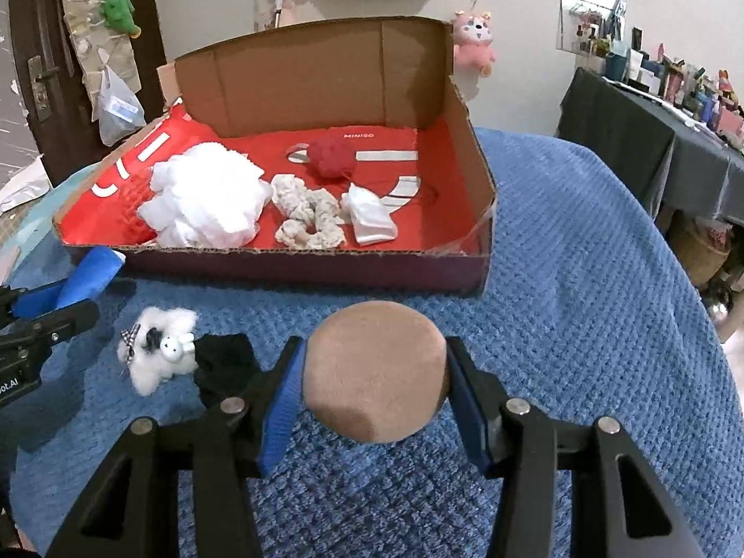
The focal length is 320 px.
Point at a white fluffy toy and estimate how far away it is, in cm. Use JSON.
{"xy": [162, 350], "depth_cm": 14.8}
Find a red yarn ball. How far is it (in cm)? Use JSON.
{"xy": [332, 159], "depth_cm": 26.7}
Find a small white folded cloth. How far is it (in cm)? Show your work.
Location: (370, 216)
Opposite edges: (348, 222), (386, 205)
Apparent span = √((386 - 348)² + (222 - 205)²) = 42 px
Real span ≈ 2.9 cm
Depth = focal length × real span / apparent span = 320 × 2.9 / 42 = 22.1 cm
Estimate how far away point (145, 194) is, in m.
0.218
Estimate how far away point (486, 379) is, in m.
0.087
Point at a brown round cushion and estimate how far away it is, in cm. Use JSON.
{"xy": [378, 371], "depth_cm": 10.5}
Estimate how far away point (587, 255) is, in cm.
20.6
